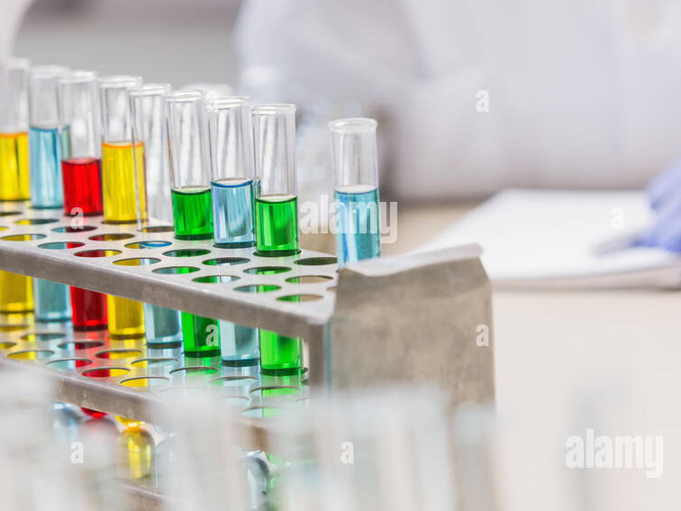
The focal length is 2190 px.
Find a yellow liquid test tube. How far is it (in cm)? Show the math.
Location: (12, 168)
Endpoints: (9, 58), (13, 314)
Size in the image = sqrt((13 - 9)^2 + (314 - 58)^2) = 256 px
Real size: about 11.9 cm
Distance = focal length * real size / size in the image = 2190 * 11.9 / 256 = 101.8 cm
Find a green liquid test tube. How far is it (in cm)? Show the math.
Location: (277, 217)
Endpoints: (275, 103), (279, 372)
Size in the image = sqrt((279 - 275)^2 + (372 - 103)^2) = 269 px
Real size: about 11.1 cm
Distance = focal length * real size / size in the image = 2190 * 11.1 / 269 = 90.4 cm
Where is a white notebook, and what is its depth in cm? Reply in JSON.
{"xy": [570, 241], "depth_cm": 121.3}
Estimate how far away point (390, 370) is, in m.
0.847
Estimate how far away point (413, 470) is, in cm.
81.4
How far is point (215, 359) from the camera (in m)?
0.929
